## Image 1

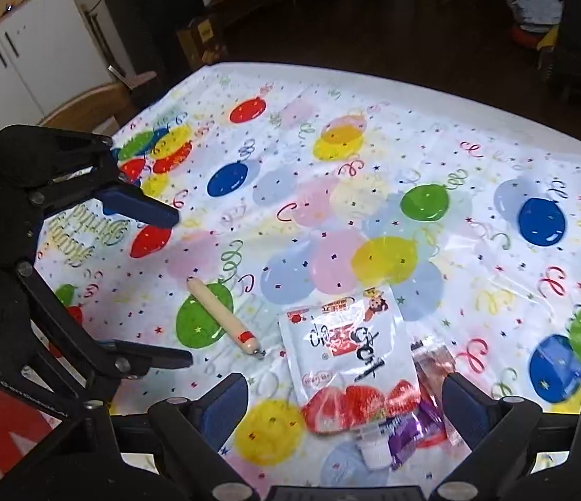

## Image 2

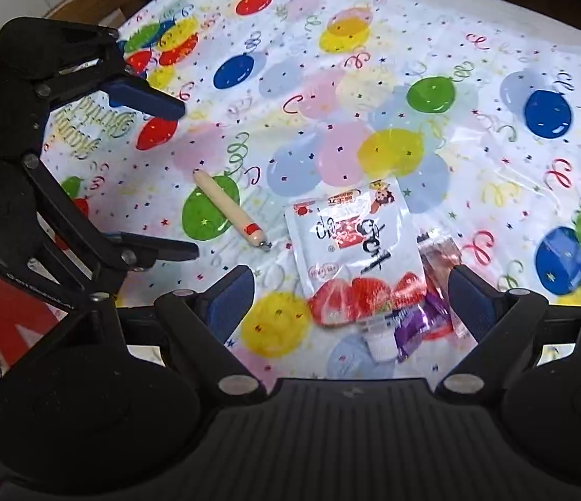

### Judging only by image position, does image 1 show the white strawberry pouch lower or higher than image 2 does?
Lower.

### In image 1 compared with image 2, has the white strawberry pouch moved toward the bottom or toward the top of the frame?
Toward the bottom.

